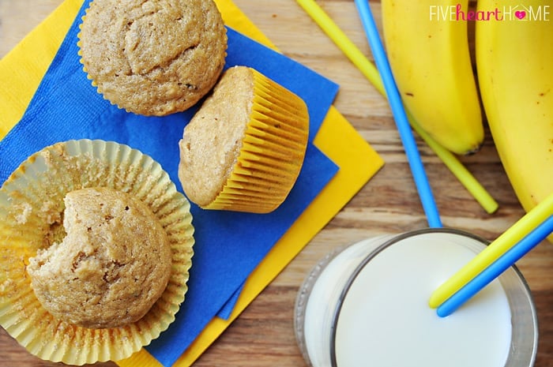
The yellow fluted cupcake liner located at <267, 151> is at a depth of 384 mm.
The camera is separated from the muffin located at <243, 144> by 377 mm.
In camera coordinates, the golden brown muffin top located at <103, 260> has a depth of 377 mm.
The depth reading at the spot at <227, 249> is 425 mm.
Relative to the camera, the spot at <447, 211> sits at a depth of 440 mm.
